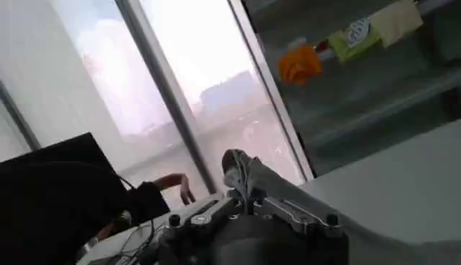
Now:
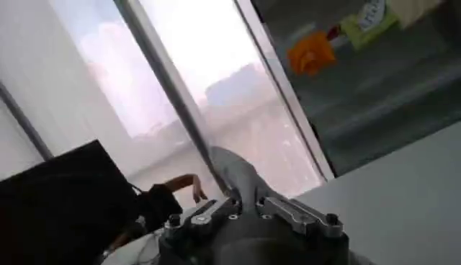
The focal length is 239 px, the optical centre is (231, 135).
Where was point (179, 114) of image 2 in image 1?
[172, 115]
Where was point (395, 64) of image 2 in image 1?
[379, 79]
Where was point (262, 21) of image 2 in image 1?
[255, 32]
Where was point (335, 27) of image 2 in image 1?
[324, 41]
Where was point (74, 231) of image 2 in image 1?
[63, 219]
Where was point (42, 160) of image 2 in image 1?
[31, 152]
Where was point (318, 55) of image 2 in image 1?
[307, 66]
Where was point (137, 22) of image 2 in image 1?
[136, 23]
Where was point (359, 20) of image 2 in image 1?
[345, 36]
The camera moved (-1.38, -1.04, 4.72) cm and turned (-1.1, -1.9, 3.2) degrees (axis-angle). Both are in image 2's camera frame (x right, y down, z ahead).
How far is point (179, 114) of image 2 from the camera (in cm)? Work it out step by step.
Match in image 1: (172, 115)
Lens distortion: small
With the camera's turn undone = (172, 115) rotated by (1.1, 1.9, -3.2) degrees = (179, 114)
Parallax in x = 179 - 179 = 0 px, too small to triangulate
Depth by eye ≈ 178.0 cm
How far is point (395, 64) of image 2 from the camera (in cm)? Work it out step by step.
Match in image 1: (379, 79)
Lens distortion: small
With the camera's turn undone = (379, 79) rotated by (1.1, 1.9, -3.2) degrees = (387, 64)
Parallax in x = 387 - 395 = -8 px, too small to triangulate
Depth by eye ≈ 135.6 cm
